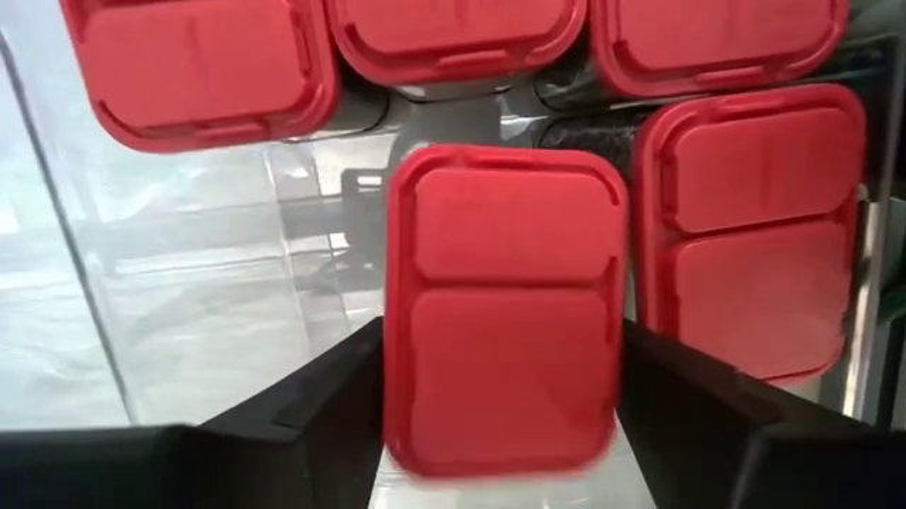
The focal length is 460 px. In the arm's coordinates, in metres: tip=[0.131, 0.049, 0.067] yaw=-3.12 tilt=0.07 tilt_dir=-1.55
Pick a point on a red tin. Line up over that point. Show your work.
Red tin: at (506, 306)
Where the gripper would land: (503, 334)
Offset right in the image ≈ -0.002 m
Offset up in the image ≈ 0.015 m
Image right, in the arm's axes = (cos(yaw), sin(yaw)) = (cos(-3.12), sin(-3.12)) = (-1.000, -0.022)
Image up, in the arm's axes = (-sin(yaw), cos(yaw)) = (0.022, -1.000)
Move = offset right * image right + offset up * image up = -0.002 * (-1.000, -0.022) + 0.015 * (0.022, -1.000) = (0.002, -0.015) m
Target = tip + move = (0.131, 0.049) + (0.002, -0.015) = (0.133, 0.034) m
Length of the move = sqrt(0.002^2 + (-0.015)^2) = 0.015 m
Lined up before the move (within 0.02 m)? 0.015 < 0.02, so yes
